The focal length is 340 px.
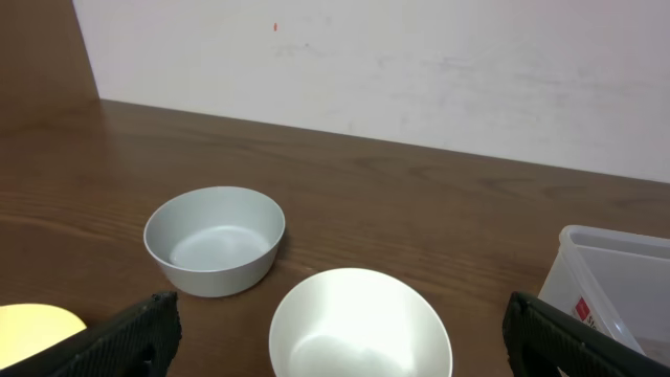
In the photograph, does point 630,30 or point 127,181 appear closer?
point 127,181

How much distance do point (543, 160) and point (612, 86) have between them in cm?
14.2

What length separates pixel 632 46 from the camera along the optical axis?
0.473 metres

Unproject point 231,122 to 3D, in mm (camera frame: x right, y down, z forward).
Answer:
(-192, -125, 622)

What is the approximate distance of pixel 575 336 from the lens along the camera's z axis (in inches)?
2.65

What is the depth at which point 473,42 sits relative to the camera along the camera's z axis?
500 mm

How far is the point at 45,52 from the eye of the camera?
1.809 ft

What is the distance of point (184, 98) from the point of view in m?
0.631

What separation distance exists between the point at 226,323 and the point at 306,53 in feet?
1.411

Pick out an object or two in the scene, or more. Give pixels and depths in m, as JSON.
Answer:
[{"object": "grey bowl", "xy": [215, 240], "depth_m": 0.351}, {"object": "white bowl", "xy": [361, 325], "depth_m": 0.276}]

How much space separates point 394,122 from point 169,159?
360 millimetres

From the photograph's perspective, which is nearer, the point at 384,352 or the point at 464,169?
the point at 384,352

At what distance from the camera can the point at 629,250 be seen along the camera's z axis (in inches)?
10.31

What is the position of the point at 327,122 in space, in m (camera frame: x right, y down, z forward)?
(-0.017, -0.121, 0.604)

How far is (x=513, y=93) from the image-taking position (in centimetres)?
52.8

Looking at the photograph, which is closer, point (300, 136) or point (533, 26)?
point (533, 26)

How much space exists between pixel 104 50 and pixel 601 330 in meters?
0.782

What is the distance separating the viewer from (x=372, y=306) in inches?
10.85
